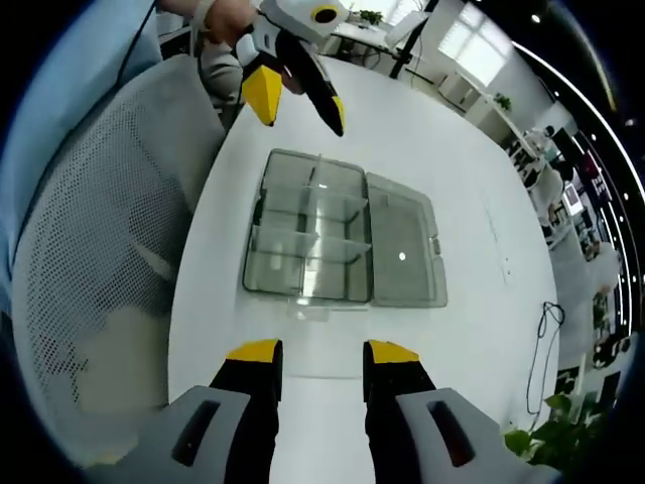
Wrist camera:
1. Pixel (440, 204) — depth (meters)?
0.342 m.
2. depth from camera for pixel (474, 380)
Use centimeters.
22.7 cm.
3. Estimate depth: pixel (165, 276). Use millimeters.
207 mm.
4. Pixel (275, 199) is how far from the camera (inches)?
8.9 in.
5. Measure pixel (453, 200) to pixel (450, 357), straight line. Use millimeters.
291 mm.
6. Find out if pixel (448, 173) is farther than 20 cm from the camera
Yes.
